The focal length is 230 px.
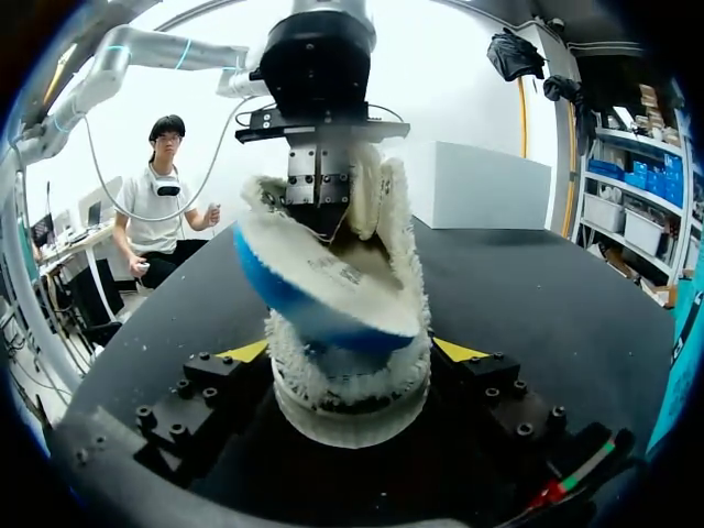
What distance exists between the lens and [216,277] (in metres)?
0.22

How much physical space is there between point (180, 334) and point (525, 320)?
26.7cm

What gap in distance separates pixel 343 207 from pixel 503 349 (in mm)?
145

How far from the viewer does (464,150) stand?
0.989 ft

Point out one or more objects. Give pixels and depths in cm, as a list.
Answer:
- bright blue underside [312,312]: 5.9 cm

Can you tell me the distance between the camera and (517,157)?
30.6 cm

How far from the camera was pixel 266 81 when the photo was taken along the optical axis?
10.8cm

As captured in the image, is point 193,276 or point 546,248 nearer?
point 193,276

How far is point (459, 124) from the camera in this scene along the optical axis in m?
1.04

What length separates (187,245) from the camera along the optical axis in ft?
3.37

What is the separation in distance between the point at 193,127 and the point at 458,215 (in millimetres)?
1610

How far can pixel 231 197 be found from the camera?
4.315 ft

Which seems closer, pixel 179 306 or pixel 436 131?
pixel 179 306

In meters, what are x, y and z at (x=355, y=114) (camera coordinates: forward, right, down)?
(0.145, 0.002, -0.108)

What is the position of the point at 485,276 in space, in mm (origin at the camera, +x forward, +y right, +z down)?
(209, 135, 15)

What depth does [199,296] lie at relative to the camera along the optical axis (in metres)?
0.18

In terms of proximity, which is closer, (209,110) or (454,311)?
(454,311)

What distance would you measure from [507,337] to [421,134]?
1313 millimetres
